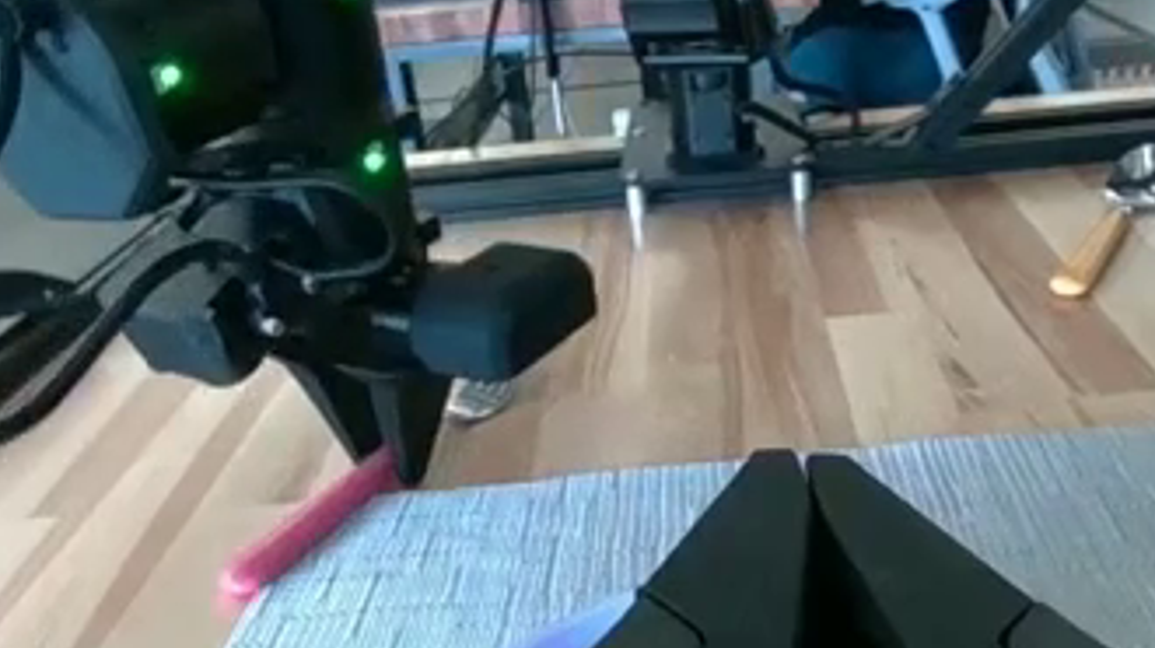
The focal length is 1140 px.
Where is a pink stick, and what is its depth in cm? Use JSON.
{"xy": [267, 558], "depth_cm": 38.2}
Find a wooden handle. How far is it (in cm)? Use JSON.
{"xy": [1076, 278], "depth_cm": 51.7}
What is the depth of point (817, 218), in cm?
62.4
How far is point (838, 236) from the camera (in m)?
0.599
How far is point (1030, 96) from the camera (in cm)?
73.1
